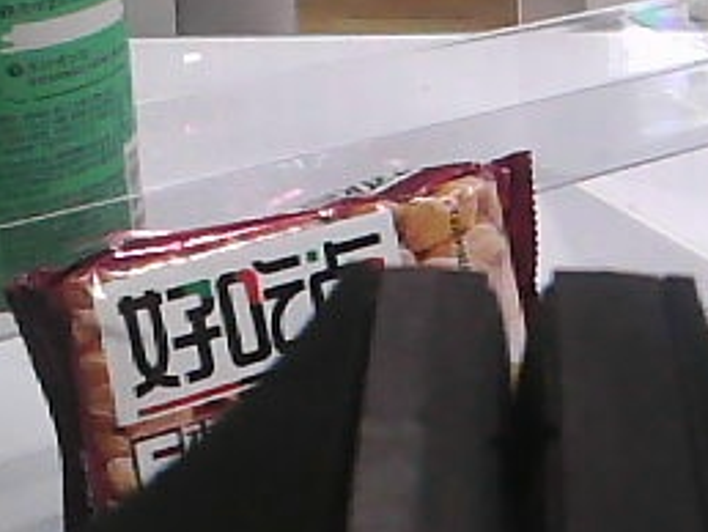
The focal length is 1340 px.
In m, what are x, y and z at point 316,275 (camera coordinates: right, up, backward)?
(-0.009, -0.002, -0.354)

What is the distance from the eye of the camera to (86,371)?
336 mm

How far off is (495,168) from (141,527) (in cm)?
30.8

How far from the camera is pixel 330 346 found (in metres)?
0.104

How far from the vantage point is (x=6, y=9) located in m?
0.341

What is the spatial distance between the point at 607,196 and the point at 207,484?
60.4 cm

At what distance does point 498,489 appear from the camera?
0.089 m

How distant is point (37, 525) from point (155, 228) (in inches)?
5.68

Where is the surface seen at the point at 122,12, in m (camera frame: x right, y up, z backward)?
(-0.063, 0.069, -0.372)

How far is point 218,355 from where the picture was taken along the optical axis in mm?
344

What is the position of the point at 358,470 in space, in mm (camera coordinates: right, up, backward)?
(0, -13, -88)

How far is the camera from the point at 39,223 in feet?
1.179

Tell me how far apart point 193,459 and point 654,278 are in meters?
0.042

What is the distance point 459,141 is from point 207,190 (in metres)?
0.078

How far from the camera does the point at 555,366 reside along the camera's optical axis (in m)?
0.098

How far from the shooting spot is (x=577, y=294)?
0.107 metres

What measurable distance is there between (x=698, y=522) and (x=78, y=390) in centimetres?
27.0

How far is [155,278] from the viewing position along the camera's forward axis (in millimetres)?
338
